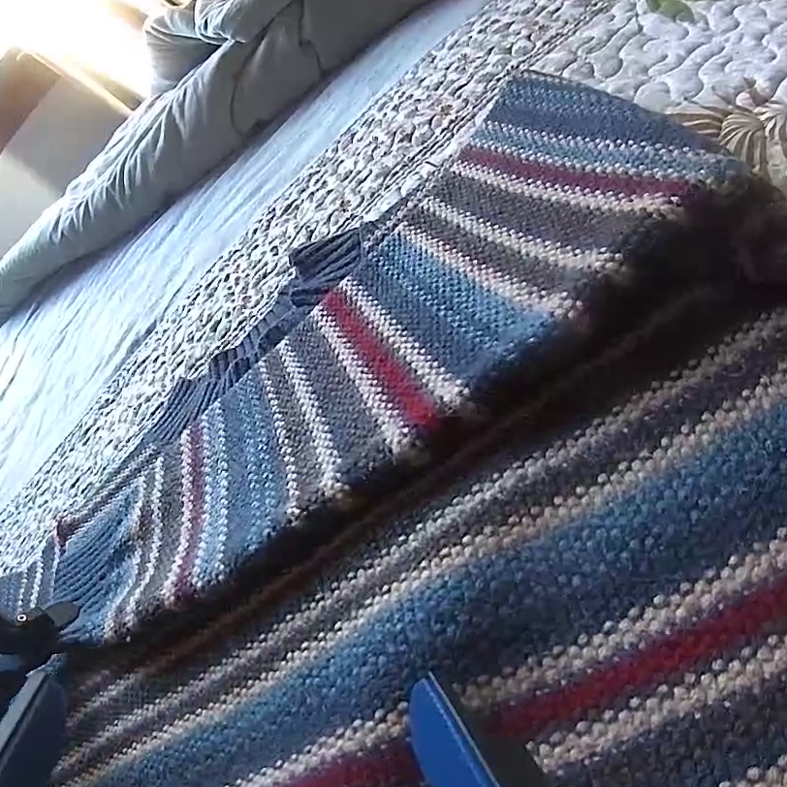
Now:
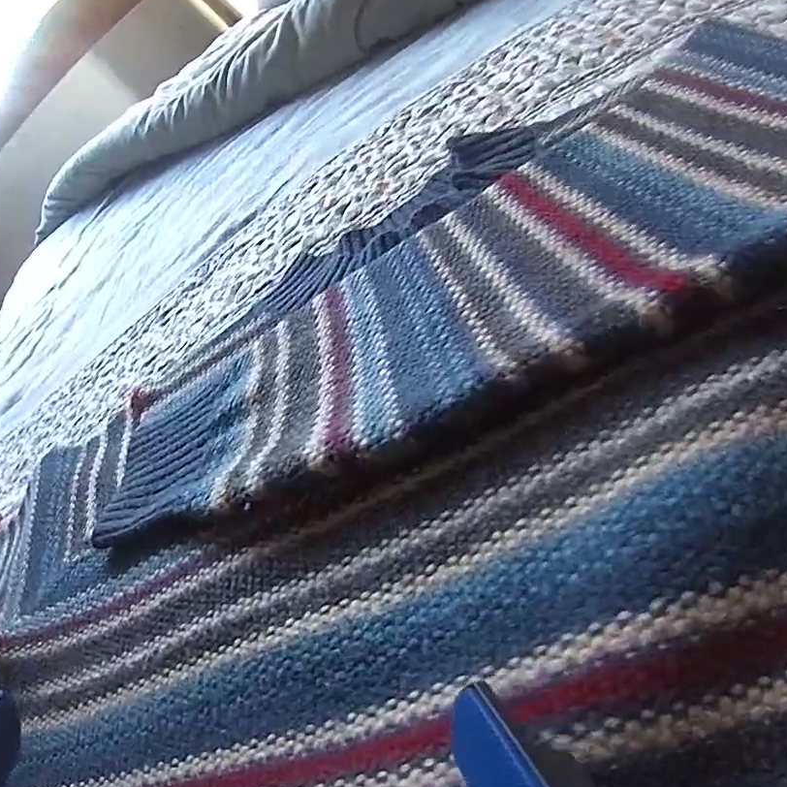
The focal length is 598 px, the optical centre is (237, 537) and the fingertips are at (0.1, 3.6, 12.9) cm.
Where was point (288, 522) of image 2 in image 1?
[163, 646]
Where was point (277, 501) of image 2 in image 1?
[149, 633]
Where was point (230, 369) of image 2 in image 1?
[123, 504]
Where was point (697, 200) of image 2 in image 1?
[473, 306]
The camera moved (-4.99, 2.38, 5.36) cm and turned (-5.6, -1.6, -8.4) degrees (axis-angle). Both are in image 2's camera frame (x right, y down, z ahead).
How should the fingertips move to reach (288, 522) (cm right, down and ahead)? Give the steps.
In image 1: (163, 646)
Lens distortion: small
With the camera's turn undone = (163, 646) rotated by (5.6, 1.6, 8.4) degrees = (170, 576)
Shift in x = 170 - 288 = -118 px
Pixels from centre = 170 - 237 = -67 px
Depth = (focal length × move right - pixels from centre × move ahead) / shift = (598 × (-4.99) - (-67) × 5.36) / (-118) = (-2984.02 - (-359.12)) / (-118) = -2624.9 / (-118) = 22.2 cm
Right of the camera = (x - centre x) × depth / focal length = (288 - 237) × 22.2 / 598 = 1.9 cm
Down from the camera = (y - centre y) × depth / focal length = (522 - 537) × 22.2 / 598 = -0.6 cm
Offset = (right, down, depth) - fingertips = (1.9, -0.6, 22.2) - (0.1, 3.6, 12.9) = (1.8, -4.2, 9.3) cm
Between the fingers? no
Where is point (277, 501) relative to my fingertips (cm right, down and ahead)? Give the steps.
In image 1: (149, 633)
Lens distortion: small
With the camera's turn undone = (149, 633) rotated by (5.6, 1.6, 8.4) degrees = (158, 561)
Shift in x = 158 - 277 = -119 px
Pixels from centre = 158 - 237 = -79 px
Depth = (focal length × move right - pixels from centre × move ahead) / shift = (598 × (-4.99) - (-79) × 5.36) / (-119) = (-2984.02 - (-423.44)) / (-119) = -2560.58 / (-119) = 21.5 cm
Right of the camera = (x - centre x) × depth / focal length = (277 - 237) × 21.5 / 598 = 1.4 cm
Down from the camera = (y - centre y) × depth / focal length = (501 - 537) × 21.5 / 598 = -1.3 cm
Offset = (right, down, depth) - fingertips = (1.4, -1.3, 21.5) - (0.1, 3.6, 12.9) = (1.3, -4.9, 8.6) cm
Between the fingers? no
